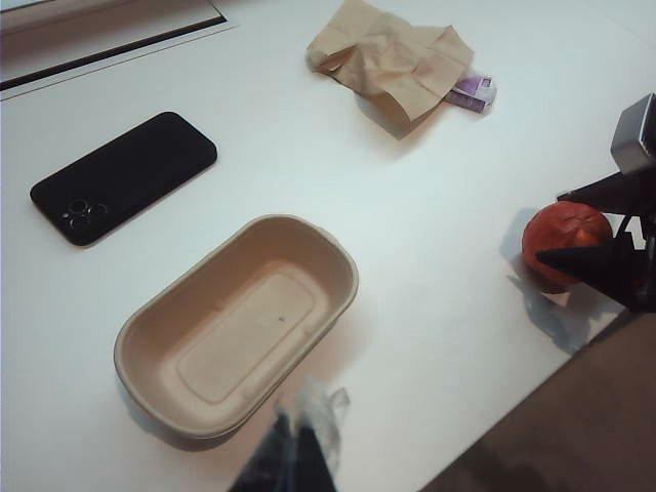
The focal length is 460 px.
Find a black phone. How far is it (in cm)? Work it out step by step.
Location: (92, 195)
Opposite edges: (50, 222), (194, 128)
Size in the image = √((194 - 50)² + (222 - 128)²) = 172 px
Physical size ≈ 16.5 cm
Distance = focal length · physical size / size in the image = 460 · 16.5 / 172 = 44.1 cm
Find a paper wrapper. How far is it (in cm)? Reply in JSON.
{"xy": [367, 48], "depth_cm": 57.0}
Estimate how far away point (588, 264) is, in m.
0.376
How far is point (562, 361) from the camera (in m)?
0.408
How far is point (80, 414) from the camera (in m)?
0.346
